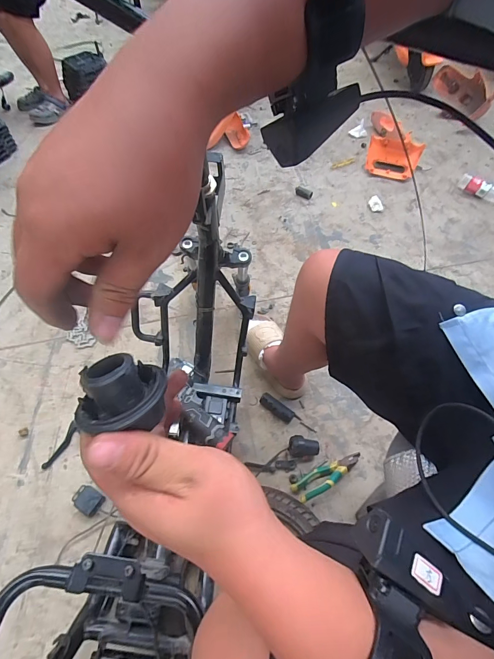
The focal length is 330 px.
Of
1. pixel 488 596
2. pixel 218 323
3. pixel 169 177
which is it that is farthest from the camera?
pixel 218 323

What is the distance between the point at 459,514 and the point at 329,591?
8.06 inches

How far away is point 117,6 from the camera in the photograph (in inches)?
10.54

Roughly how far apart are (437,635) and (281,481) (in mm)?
631

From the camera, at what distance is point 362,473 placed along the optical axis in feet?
2.737

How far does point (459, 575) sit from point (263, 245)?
1.116m

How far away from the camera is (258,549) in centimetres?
19.8

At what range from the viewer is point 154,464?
185 mm

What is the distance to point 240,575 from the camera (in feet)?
0.639

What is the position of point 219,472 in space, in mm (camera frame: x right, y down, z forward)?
(-16, 82, 197)

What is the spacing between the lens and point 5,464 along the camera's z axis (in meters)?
0.842

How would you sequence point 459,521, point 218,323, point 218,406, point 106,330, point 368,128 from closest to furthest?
point 106,330, point 459,521, point 218,406, point 218,323, point 368,128

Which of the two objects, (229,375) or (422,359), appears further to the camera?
(229,375)

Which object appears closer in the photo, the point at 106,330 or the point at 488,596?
the point at 106,330

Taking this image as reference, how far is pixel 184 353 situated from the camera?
3.287ft

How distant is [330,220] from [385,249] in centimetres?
26.0

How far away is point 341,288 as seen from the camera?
1.557 ft

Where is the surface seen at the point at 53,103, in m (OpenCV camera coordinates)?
(-1.020, -1.202, 1.664)

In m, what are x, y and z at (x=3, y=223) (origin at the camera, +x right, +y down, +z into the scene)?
(-0.975, -0.432, 1.297)

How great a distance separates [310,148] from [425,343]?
30.8 cm

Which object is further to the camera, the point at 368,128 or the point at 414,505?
the point at 368,128

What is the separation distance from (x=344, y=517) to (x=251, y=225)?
1.052 meters

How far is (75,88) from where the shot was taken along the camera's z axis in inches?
69.91
